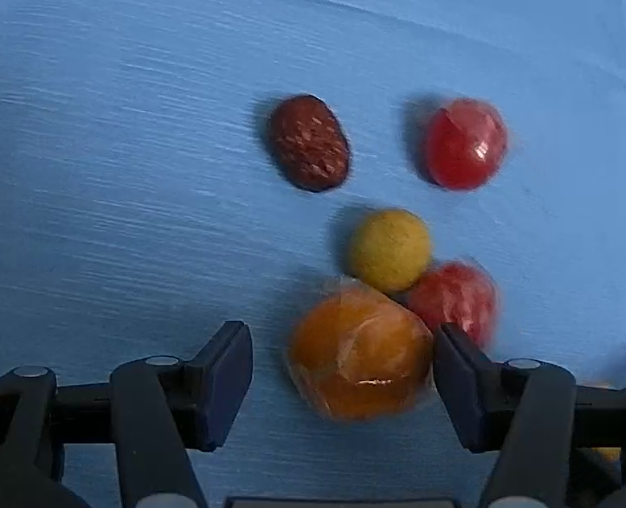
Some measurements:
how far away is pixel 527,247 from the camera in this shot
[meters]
0.219
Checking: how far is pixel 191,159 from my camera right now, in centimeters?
19.1
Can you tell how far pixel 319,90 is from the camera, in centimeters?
21.0
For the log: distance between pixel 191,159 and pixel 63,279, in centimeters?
5.7
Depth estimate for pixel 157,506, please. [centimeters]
6.5
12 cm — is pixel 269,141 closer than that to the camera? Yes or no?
No.
